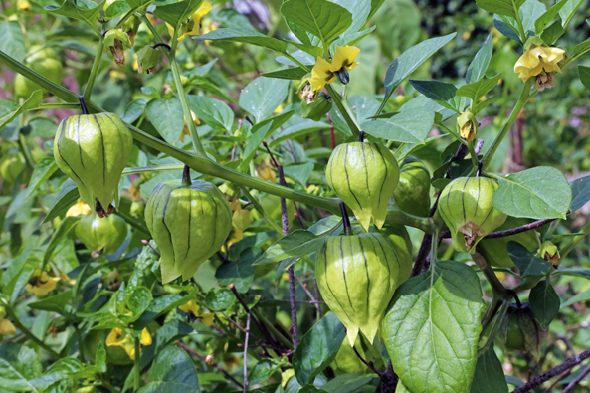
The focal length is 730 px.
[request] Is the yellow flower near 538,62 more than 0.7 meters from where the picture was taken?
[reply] Nope.
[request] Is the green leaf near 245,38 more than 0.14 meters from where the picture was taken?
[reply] Yep.
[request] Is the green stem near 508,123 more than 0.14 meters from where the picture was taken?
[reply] Yep.
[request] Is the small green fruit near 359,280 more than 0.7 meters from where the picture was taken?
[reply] Nope.
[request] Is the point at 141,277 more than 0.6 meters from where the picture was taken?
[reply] Nope.
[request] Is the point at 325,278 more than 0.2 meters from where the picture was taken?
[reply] Yep.
